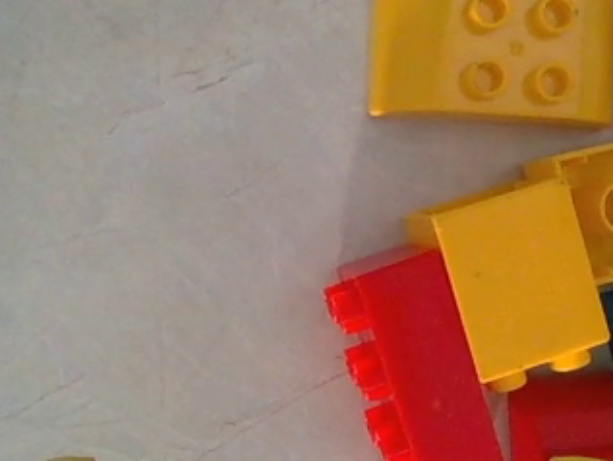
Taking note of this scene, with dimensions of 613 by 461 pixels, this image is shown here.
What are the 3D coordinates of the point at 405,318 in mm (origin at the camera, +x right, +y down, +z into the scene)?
(21, 19, 166)

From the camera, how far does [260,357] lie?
0.631 ft

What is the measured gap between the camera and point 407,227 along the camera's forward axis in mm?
192

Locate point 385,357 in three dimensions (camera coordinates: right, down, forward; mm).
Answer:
(17, 27, 166)

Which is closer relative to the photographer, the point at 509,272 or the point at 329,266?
the point at 509,272

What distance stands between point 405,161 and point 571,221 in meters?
0.05

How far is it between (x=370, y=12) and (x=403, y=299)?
0.249ft

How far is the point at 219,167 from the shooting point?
19.0cm

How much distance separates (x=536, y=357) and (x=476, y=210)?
3.5 cm

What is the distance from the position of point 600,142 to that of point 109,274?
131 mm

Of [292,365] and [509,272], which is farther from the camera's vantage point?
[292,365]

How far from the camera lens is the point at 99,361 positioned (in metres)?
0.19

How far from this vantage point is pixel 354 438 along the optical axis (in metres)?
0.20

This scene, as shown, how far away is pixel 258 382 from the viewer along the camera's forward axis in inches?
7.57

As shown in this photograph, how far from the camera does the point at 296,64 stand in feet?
0.63

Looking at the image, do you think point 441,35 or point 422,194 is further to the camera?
point 422,194

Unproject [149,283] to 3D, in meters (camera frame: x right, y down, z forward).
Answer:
(-0.039, 0.013, 0.189)

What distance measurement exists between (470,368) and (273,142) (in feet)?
0.24

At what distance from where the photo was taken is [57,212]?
0.19 m

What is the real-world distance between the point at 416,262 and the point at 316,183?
3.9cm

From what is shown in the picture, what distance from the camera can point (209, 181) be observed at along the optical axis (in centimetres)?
19.0
